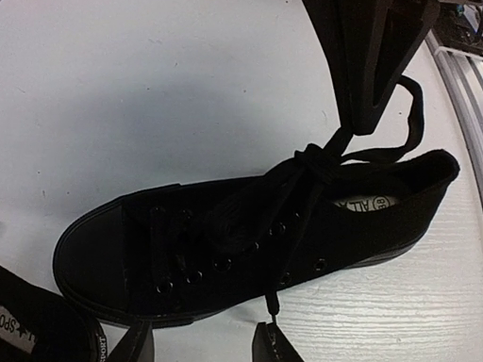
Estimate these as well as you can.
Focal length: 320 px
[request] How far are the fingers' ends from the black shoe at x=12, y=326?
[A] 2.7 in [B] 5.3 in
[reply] [B]
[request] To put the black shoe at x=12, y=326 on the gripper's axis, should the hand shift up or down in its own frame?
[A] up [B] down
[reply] [B]
